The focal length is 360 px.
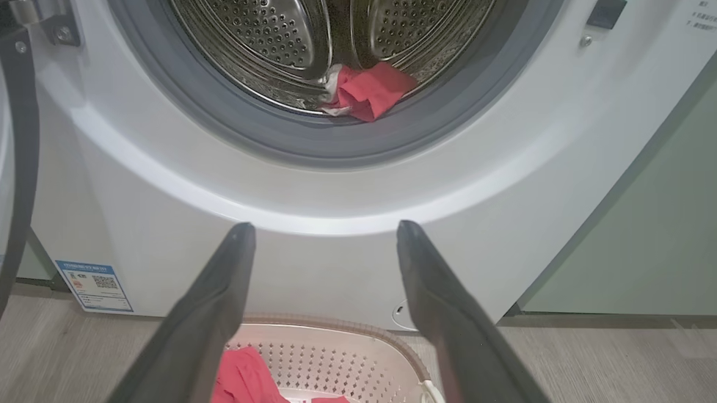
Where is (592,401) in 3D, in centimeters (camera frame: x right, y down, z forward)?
(38.5, 32.9, 58.8)

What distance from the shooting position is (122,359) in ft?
1.641

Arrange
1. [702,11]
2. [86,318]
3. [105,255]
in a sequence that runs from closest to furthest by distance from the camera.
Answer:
[702,11], [105,255], [86,318]

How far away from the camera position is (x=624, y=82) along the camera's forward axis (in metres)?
0.314

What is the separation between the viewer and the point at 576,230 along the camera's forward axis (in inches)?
17.23

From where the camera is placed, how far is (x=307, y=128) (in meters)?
0.380

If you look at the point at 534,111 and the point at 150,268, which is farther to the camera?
the point at 150,268

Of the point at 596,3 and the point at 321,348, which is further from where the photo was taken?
the point at 321,348

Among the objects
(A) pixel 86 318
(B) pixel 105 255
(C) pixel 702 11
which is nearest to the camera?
(C) pixel 702 11

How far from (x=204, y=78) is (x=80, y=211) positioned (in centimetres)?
21.0

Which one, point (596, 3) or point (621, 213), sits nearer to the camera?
point (596, 3)

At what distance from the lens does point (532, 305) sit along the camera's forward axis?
57.8cm

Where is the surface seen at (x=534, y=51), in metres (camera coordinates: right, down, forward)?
(0.148, -0.126, 0.312)

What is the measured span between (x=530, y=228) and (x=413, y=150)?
176mm

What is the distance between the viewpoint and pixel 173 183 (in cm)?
36.5

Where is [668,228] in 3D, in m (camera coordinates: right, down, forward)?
(0.399, 0.035, 0.472)

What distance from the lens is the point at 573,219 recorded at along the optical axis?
0.424 meters

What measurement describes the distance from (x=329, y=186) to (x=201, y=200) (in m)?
0.139

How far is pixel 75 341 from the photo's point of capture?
0.507 m

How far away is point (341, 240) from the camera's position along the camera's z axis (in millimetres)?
423

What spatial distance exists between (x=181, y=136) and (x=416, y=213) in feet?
0.854

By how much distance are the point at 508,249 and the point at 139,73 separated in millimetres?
439

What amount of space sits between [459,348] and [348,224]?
0.353m
